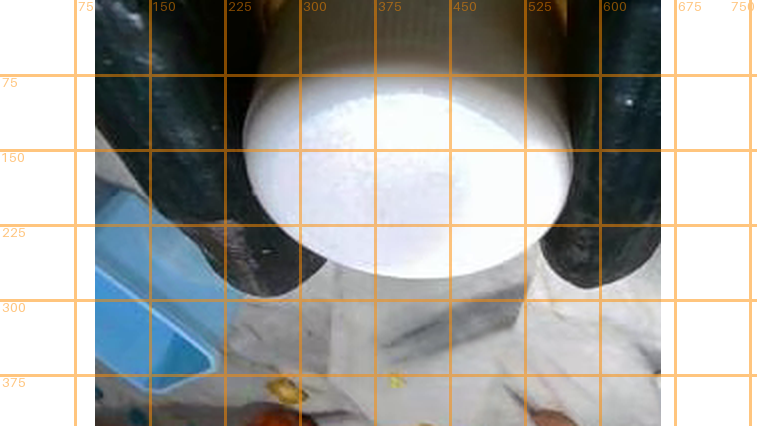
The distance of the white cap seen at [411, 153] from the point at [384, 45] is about 0.9 cm.
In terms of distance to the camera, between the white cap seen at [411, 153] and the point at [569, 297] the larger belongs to the point at [569, 297].
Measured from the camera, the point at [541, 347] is 131.7 cm away.
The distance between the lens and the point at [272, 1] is 7.8 cm.
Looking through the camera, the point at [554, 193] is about 6.9 cm away.
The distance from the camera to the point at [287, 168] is 7.0 cm.
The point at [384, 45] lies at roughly 6.4 cm from the camera.
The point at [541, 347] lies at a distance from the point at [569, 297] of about 13.6 cm.
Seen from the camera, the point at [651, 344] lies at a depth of 122.8 cm.
